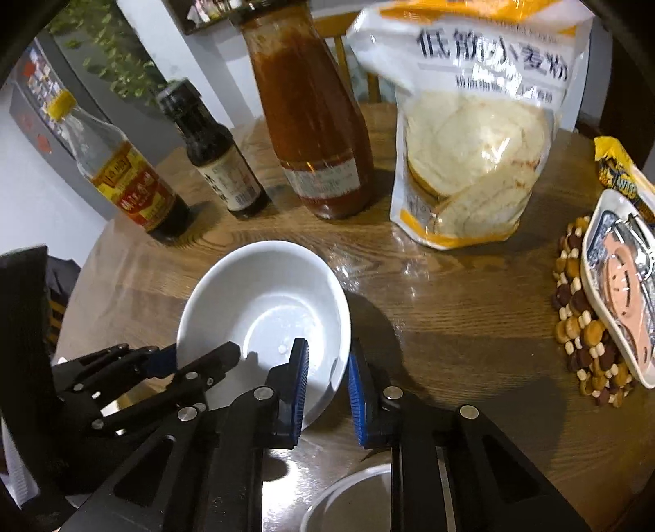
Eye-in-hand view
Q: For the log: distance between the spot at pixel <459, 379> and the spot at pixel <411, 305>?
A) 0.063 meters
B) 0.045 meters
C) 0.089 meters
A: A) 0.063 meters
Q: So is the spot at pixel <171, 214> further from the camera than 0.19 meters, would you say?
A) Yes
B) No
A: A) Yes
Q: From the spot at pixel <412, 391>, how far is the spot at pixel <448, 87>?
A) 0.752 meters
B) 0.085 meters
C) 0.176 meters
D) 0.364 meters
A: C) 0.176 meters
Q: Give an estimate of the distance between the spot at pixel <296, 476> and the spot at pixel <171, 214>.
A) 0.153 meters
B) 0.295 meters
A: B) 0.295 meters
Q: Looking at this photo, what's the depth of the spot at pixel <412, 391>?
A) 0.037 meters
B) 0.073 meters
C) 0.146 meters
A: C) 0.146 meters
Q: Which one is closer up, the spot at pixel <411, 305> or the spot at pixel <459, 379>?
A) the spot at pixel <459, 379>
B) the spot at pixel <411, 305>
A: A) the spot at pixel <459, 379>
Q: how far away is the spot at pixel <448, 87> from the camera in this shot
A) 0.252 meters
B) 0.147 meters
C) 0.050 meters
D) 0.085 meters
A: D) 0.085 meters
